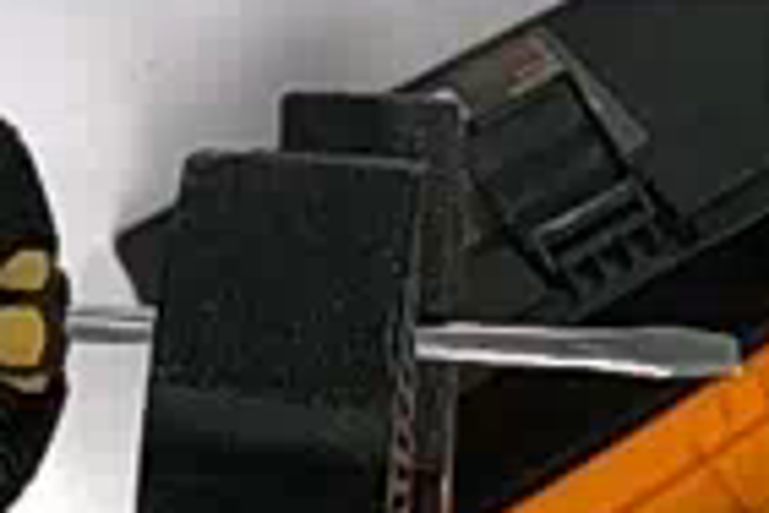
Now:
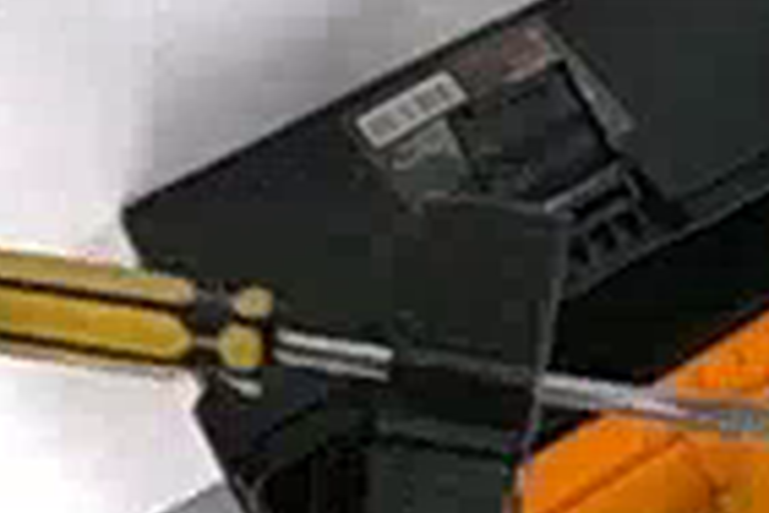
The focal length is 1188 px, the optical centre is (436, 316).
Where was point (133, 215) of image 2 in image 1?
[125, 242]
